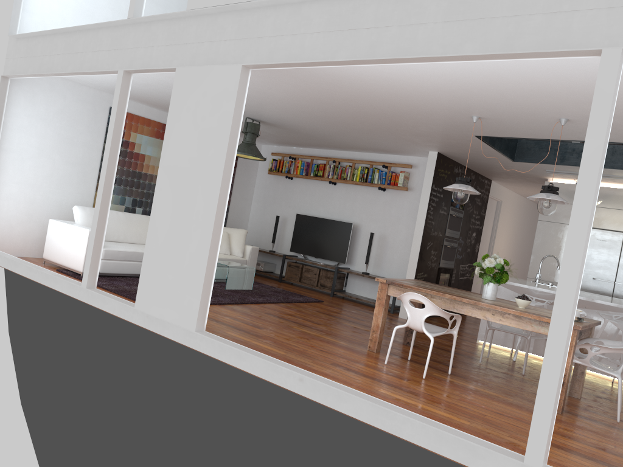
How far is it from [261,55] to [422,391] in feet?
9.58

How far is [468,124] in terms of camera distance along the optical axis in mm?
5830

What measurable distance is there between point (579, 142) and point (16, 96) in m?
7.32

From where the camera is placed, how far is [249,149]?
778 cm

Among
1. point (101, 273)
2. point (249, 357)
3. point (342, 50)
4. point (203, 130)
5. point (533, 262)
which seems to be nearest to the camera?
point (342, 50)

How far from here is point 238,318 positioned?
5.84m

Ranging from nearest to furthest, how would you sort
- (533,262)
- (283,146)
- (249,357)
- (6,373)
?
(249,357) → (6,373) → (533,262) → (283,146)

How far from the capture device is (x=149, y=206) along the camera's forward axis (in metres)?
8.83

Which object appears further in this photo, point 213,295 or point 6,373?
point 6,373

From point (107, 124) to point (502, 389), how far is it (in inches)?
254

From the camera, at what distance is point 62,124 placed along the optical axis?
295 inches

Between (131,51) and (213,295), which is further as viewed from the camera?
(213,295)

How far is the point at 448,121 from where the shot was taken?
5884 mm

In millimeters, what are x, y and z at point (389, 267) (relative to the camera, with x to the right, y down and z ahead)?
(1276, 551, 8805)

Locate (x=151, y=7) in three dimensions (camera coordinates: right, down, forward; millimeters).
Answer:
(-2465, -3476, 8298)

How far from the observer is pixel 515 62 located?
12.3 ft

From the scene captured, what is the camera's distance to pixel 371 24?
358cm

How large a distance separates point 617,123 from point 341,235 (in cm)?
503

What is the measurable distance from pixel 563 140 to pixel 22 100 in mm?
6626

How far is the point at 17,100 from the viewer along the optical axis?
22.9 ft

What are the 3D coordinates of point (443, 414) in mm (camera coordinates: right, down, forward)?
(925, 1271, 3789)

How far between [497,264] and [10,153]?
614cm
